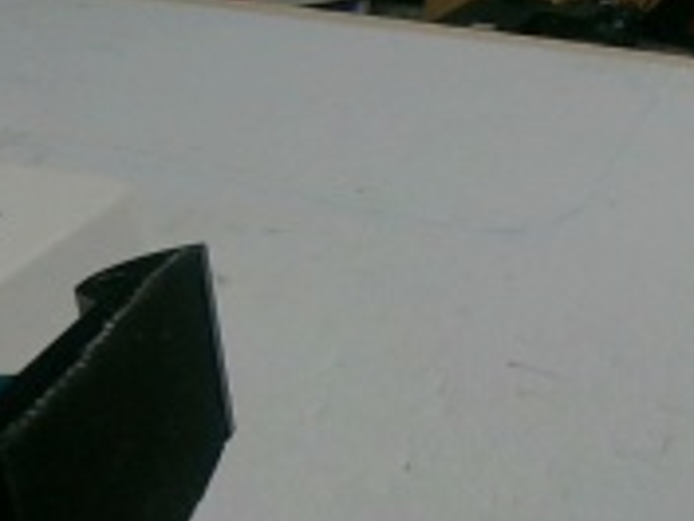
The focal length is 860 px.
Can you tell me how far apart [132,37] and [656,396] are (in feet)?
1.246

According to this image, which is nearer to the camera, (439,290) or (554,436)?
(554,436)

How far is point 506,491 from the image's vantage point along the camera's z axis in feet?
0.574

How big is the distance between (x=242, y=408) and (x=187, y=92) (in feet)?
0.762

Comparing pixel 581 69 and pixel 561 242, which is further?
pixel 581 69

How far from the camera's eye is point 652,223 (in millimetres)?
273

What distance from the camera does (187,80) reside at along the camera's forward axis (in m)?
0.423

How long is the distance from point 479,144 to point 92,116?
16.2 cm

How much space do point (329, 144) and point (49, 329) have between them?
15.6cm

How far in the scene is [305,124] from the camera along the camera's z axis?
36.6 centimetres

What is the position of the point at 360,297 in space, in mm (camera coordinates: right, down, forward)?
(5, 11, 247)

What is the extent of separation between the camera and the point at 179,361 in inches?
3.66

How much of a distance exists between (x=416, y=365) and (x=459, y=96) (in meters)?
0.204

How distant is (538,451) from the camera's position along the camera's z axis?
184 millimetres

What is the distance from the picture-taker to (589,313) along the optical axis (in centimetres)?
23.0

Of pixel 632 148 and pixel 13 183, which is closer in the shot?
pixel 13 183

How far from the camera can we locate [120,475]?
8.0 centimetres

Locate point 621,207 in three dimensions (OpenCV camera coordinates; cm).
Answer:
(9.4, -1.9, 28.6)

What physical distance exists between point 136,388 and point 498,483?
0.112m

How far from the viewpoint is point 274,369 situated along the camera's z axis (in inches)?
8.68

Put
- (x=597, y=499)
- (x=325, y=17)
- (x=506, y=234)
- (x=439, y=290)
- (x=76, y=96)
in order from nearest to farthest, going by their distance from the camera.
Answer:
(x=597, y=499) → (x=439, y=290) → (x=506, y=234) → (x=76, y=96) → (x=325, y=17)

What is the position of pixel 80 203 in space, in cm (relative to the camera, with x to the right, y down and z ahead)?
(-6.7, -1.4, 23.8)

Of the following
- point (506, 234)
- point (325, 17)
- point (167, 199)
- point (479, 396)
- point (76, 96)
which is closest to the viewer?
point (479, 396)
